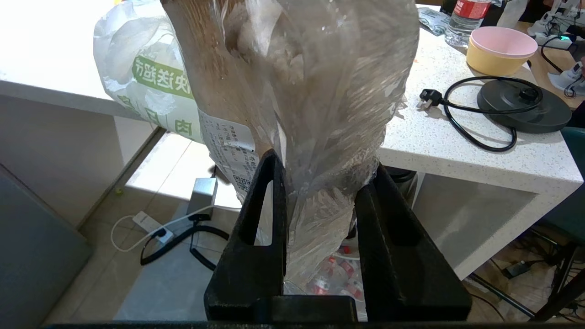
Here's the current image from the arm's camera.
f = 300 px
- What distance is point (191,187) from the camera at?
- 1387 millimetres.
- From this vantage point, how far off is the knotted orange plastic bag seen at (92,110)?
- I can't find the knotted orange plastic bag in this picture.
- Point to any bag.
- (141,78)
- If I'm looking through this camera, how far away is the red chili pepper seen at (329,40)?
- I'd need a view that shows the red chili pepper, and this one doesn't.
